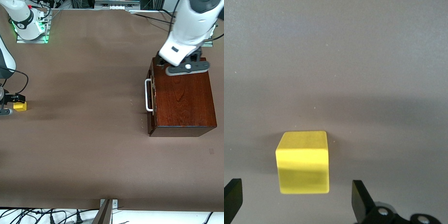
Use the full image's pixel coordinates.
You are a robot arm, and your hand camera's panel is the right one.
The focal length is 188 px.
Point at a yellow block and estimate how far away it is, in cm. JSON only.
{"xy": [302, 161], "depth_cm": 17.3}
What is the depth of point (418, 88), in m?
0.199
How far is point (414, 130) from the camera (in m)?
0.212
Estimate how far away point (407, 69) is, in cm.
19.4
